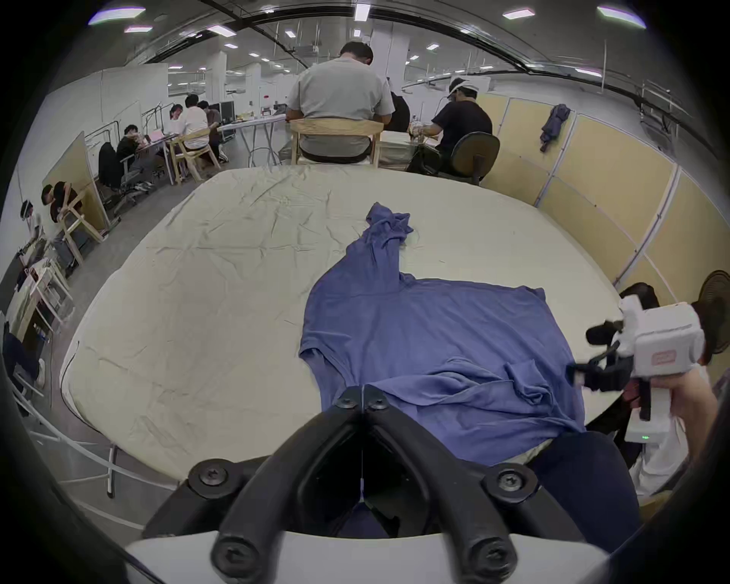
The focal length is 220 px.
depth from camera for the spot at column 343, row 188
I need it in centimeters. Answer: It's about 71.2 centimeters away.
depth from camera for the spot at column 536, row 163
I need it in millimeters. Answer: I'd say 1310 millimeters.
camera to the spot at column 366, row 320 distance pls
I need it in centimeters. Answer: It's about 35.3 centimeters away.
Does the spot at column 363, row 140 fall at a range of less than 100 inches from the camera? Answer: Yes.
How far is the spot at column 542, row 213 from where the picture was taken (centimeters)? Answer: The depth is 103.9 centimeters.
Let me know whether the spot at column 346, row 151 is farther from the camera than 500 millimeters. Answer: Yes.
